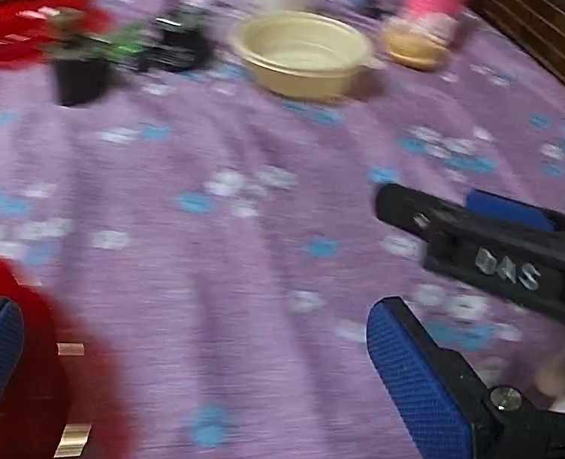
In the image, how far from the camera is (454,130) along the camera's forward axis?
0.439 metres

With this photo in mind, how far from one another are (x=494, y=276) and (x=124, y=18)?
583 millimetres

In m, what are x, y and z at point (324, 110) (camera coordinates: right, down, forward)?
(0.042, -0.113, 0.435)

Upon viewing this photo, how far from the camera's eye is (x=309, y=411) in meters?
0.240

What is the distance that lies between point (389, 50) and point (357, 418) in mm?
442

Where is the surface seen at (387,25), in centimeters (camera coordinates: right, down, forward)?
(14.5, -25.8, 55.0)

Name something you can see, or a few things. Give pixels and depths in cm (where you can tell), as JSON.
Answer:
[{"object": "red plates", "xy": [49, 426], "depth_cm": 17.7}, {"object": "red dish", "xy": [30, 28]}]

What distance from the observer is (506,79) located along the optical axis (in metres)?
0.517

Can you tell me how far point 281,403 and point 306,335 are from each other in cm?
4.7

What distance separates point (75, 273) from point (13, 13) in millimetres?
492

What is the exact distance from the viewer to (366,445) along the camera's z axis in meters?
0.228

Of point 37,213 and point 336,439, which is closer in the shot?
point 336,439

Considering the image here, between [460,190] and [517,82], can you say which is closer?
[460,190]

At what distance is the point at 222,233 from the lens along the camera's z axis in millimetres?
322

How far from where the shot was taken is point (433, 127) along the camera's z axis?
1.449 ft

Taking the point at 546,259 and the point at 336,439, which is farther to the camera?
the point at 336,439

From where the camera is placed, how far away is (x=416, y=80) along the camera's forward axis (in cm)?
50.3

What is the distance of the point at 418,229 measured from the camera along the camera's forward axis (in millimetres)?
185
